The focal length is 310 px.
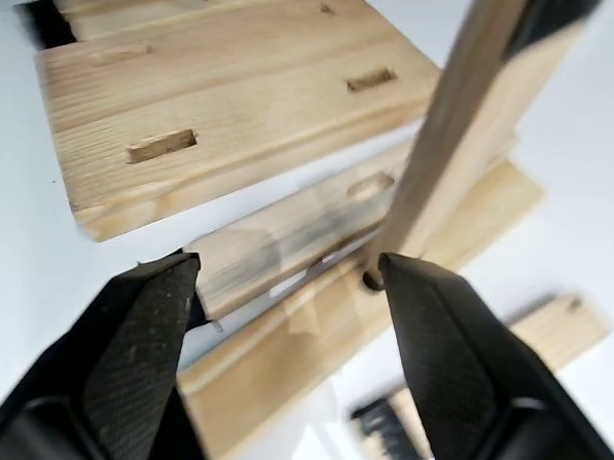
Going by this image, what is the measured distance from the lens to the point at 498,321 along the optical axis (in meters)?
0.061

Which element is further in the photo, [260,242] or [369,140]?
[369,140]

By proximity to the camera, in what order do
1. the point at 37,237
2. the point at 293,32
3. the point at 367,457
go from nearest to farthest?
the point at 367,457
the point at 37,237
the point at 293,32

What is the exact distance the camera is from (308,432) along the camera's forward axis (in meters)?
0.122

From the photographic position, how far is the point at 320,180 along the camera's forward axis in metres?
0.190

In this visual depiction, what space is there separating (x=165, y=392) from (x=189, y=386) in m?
0.048

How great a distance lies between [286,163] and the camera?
18.7cm

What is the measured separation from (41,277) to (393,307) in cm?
16.8

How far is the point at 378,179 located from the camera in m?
0.177

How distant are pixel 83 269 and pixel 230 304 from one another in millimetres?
81

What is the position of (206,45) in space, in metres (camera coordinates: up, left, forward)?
(0.124, 0.068, 0.215)

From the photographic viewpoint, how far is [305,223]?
0.525 ft

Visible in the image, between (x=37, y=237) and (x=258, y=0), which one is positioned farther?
(x=258, y=0)

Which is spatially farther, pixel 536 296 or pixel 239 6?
pixel 239 6

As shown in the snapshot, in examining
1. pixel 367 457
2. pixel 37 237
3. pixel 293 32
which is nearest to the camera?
pixel 367 457

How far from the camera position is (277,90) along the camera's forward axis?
7.66 inches

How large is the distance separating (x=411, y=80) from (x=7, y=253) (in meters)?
0.251

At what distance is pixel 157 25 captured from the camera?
22.6 centimetres

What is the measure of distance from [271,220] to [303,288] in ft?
0.130

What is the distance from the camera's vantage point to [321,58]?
0.702ft

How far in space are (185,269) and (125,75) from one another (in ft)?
0.549

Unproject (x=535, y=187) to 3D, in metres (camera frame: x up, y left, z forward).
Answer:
(0.025, -0.133, 0.187)

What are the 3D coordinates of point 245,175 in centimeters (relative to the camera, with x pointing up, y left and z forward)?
(3.1, 3.5, 17.8)
